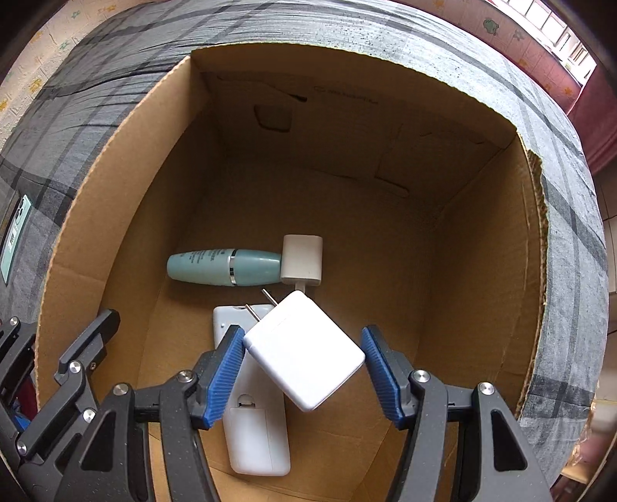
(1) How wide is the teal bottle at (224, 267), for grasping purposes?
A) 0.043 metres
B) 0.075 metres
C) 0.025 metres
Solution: C
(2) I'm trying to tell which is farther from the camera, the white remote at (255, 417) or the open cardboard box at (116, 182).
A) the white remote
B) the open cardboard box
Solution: A
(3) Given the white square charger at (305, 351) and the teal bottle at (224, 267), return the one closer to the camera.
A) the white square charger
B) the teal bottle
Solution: A
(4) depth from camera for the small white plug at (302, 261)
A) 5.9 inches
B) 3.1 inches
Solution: A
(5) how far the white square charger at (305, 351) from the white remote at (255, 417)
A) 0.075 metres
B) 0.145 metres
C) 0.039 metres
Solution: A
